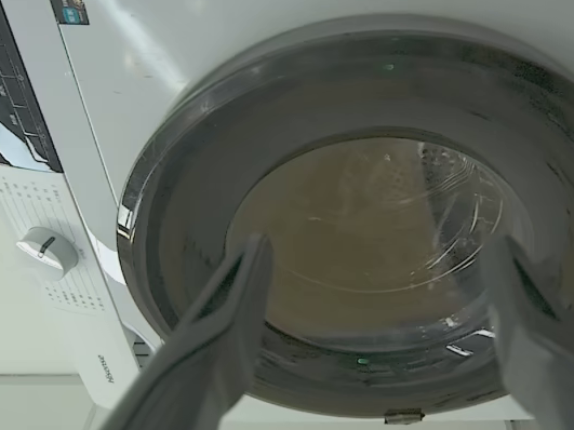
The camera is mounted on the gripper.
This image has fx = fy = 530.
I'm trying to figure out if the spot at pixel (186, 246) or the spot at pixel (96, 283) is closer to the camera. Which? Between the spot at pixel (186, 246) and the spot at pixel (96, 283), the one more in the foreground is the spot at pixel (186, 246).
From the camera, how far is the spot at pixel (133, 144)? The distance from the camera to the spot at pixel (133, 144) is 47.3 cm.
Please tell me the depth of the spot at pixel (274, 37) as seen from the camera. In camera coordinates, the spot at pixel (274, 37) has a depth of 39.7 cm.
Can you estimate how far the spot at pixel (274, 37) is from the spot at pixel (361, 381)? The 3D distance between the spot at pixel (361, 381) and the spot at pixel (274, 37) comes to 41.5 cm.
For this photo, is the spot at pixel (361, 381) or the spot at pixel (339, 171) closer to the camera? Between the spot at pixel (361, 381) and the spot at pixel (339, 171), the one closer to the camera is the spot at pixel (339, 171).
